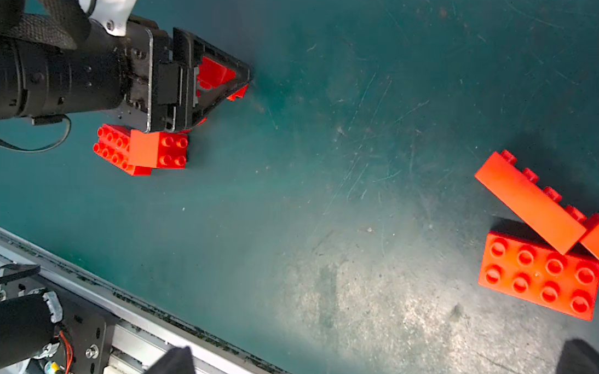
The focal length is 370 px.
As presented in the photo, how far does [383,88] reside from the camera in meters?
0.276

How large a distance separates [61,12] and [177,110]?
0.085 m

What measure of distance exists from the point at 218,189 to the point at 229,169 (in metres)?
0.021

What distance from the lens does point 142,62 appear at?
258 mm

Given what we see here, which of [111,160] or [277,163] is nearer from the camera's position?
[277,163]

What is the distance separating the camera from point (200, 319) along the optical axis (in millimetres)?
371

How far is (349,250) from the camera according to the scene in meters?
0.291

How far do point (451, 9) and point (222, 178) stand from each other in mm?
239

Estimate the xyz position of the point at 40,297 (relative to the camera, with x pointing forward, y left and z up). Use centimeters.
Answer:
(44.8, 26.5, -10.6)

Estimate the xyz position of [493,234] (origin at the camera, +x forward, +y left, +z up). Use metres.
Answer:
(0.220, -0.123, -0.028)

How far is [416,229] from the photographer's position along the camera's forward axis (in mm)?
263

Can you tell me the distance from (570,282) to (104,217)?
43.8cm

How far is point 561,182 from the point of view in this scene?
0.213 metres

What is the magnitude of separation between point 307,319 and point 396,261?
0.089 m

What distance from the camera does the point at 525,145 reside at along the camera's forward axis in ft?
0.733

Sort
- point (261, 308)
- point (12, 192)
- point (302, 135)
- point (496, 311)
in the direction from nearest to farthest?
point (496, 311)
point (302, 135)
point (261, 308)
point (12, 192)

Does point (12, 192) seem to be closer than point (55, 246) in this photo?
No

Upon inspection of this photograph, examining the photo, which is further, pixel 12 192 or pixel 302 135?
pixel 12 192

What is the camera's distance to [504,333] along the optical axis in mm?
233

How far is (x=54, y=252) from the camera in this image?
1.596 feet

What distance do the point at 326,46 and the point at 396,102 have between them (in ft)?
0.256

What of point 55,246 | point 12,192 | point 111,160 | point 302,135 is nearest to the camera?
point 302,135

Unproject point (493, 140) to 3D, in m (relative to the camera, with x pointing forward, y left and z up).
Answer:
(0.234, -0.133, 0.030)
